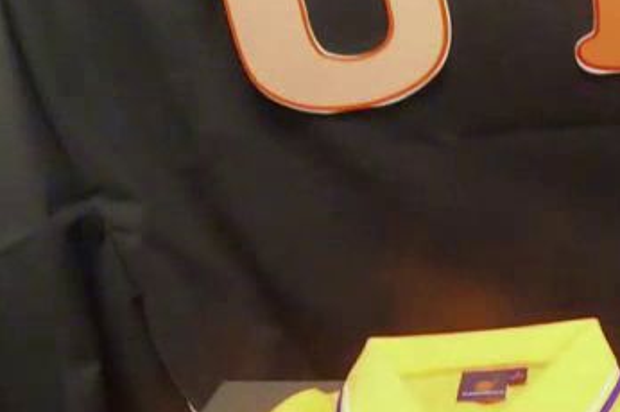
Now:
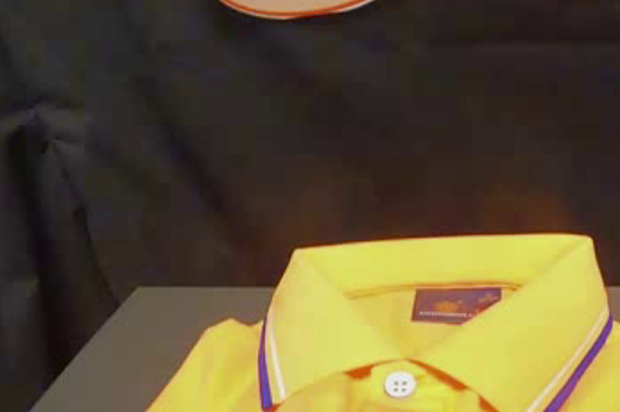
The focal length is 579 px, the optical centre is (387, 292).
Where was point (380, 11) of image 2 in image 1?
[418, 104]
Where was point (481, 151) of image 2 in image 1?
[518, 233]
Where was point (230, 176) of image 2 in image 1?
[281, 263]
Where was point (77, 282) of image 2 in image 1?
[138, 366]
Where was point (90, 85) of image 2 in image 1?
[142, 175]
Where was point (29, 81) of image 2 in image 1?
[84, 172]
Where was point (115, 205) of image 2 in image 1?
[170, 291]
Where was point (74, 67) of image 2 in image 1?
[126, 158]
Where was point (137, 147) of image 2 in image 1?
[190, 236]
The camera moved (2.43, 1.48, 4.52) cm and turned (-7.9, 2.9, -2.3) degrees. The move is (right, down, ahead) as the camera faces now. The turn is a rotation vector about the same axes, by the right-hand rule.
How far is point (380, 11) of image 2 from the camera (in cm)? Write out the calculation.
In image 1: (418, 104)
Lens distortion: too large to triangulate
Depth ≈ 57.7 cm
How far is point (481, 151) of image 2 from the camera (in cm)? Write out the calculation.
In image 1: (518, 233)
Lens distortion: too large to triangulate
Depth ≈ 67.1 cm
